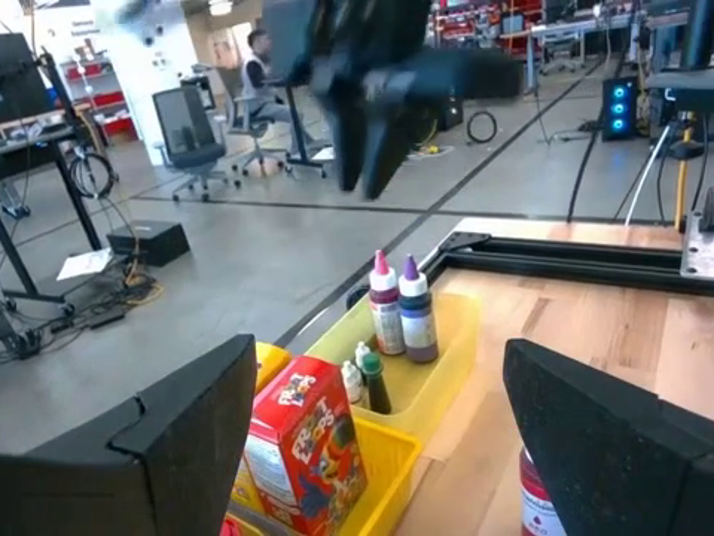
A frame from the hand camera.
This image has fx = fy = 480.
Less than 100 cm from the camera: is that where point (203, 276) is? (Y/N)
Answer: N
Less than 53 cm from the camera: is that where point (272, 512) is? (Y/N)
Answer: Y
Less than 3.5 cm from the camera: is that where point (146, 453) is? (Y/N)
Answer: N
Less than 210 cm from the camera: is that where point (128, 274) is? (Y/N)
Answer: N
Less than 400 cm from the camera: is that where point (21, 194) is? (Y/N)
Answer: N
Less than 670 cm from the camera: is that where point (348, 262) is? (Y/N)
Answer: Y
